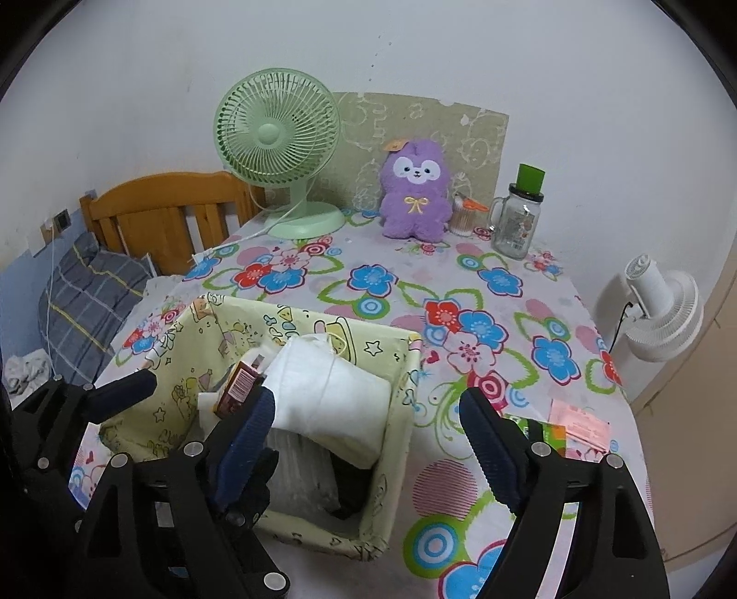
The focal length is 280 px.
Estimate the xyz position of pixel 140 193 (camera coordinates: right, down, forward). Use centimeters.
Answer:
(-72.8, -39.5, 63.5)

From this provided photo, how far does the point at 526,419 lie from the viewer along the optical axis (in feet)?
0.730

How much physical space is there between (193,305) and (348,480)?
0.189 meters

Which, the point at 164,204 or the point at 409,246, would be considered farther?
the point at 164,204

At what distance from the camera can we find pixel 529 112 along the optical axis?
0.417m

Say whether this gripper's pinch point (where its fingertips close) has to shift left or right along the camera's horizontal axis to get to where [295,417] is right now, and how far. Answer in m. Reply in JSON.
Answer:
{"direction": "left", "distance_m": 0.043}

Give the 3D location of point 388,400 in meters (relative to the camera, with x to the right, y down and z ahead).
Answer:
(0.015, 0.058, 0.187)

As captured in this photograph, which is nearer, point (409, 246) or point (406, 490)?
point (406, 490)

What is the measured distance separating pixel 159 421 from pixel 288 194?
2.014ft

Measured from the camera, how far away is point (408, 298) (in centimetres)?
38.2

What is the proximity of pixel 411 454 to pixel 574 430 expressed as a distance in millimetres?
184

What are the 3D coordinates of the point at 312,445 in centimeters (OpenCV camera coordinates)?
(-3.4, 8.3, 16.6)

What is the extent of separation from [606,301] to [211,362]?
99.2 centimetres

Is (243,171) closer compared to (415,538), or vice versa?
(415,538)

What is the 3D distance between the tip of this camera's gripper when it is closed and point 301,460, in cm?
7.6

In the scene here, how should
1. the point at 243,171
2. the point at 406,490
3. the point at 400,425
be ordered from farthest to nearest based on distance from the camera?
1. the point at 243,171
2. the point at 406,490
3. the point at 400,425

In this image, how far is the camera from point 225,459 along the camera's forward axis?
2.59 inches

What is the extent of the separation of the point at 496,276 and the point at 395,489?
1.376 ft

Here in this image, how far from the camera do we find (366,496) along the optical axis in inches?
6.64

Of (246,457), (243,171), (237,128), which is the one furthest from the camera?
(243,171)

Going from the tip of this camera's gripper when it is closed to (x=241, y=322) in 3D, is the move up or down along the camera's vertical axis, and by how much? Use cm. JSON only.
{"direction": "up", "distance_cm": 3.1}

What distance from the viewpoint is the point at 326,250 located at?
0.484 m

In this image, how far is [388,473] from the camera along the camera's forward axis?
0.424 feet

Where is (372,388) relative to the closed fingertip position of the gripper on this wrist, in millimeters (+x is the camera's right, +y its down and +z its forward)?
(3, 12, 55)

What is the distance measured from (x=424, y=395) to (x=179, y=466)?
0.800 feet

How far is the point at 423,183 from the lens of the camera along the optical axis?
0.483m

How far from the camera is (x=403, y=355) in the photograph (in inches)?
8.22
